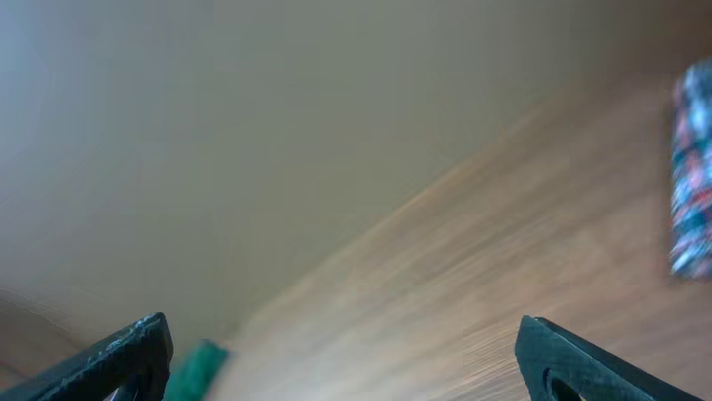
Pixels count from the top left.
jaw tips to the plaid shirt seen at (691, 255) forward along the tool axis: 11 centimeters
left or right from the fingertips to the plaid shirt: right
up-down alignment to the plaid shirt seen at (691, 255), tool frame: 5 centimeters down
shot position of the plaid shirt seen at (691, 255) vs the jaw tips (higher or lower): higher
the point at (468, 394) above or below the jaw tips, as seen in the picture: below
